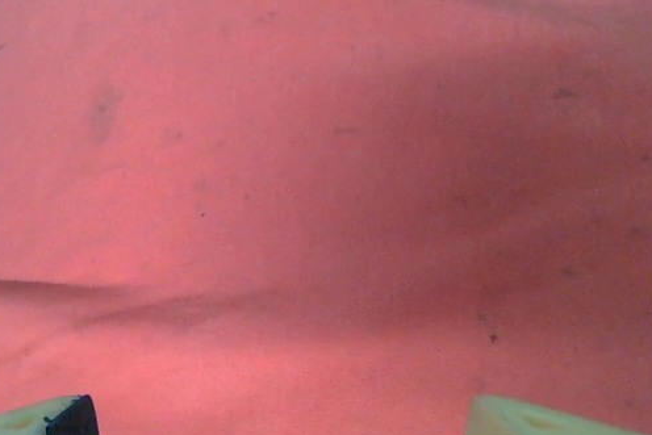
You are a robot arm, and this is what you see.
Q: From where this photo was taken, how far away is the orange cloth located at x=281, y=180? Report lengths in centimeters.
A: 19.3
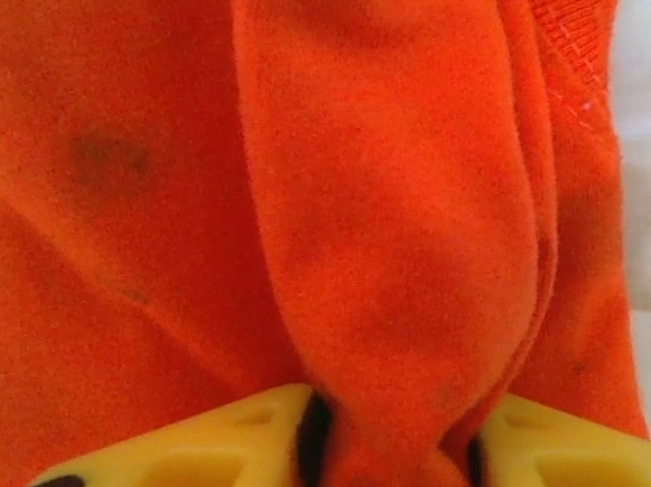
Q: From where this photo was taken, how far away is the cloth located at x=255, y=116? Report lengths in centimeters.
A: 6.6
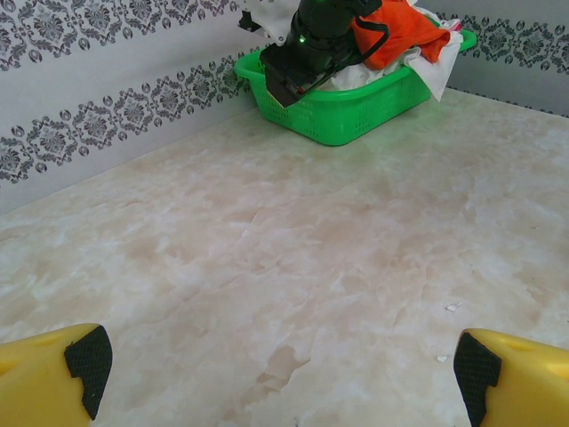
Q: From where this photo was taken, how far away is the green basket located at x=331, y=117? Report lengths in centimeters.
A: 49.6
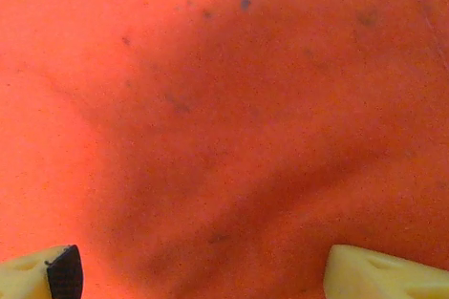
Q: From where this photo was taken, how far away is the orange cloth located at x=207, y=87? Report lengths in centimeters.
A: 10.6
